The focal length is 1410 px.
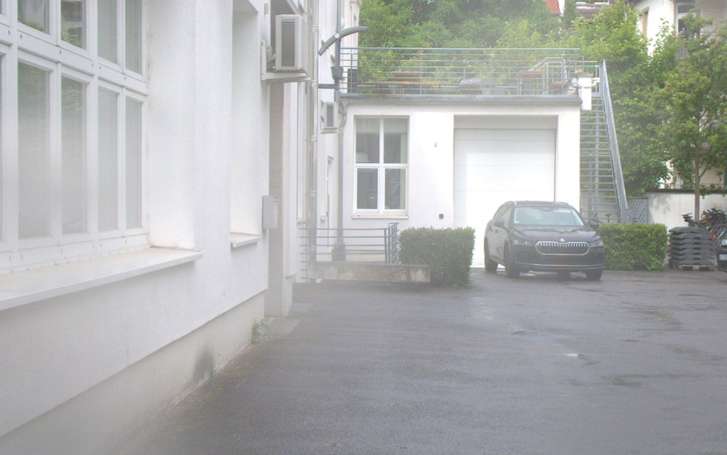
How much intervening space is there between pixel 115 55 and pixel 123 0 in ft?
2.86

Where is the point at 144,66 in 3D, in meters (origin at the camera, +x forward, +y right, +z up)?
(9.71, -1.51, 1.10)

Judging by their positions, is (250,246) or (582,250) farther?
(582,250)

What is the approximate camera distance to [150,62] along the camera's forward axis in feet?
31.5

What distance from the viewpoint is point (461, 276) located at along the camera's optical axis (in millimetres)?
23368

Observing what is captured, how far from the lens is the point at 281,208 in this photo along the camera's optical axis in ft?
44.7

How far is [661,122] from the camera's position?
44725 millimetres

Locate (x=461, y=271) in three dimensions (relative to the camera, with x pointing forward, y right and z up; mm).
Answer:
(23316, 1619, -732)

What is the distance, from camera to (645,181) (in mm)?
44047

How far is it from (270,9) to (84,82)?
5.87 metres

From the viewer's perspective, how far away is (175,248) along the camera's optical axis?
973 cm

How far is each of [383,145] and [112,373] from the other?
105 ft

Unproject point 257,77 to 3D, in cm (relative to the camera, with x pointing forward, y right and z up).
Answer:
(1325, -99, 140)

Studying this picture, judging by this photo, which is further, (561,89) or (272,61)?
(561,89)

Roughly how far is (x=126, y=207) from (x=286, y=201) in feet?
16.1

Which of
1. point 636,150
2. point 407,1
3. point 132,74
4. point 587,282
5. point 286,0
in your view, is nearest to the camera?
point 132,74

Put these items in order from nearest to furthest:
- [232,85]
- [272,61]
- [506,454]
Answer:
[506,454]
[232,85]
[272,61]

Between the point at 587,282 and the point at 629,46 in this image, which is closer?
the point at 587,282

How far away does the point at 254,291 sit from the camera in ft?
40.6

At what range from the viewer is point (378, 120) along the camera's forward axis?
3382 cm

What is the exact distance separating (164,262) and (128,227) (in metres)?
0.48

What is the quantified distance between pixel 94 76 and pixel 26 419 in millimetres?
2800

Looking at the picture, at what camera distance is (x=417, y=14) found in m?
60.6
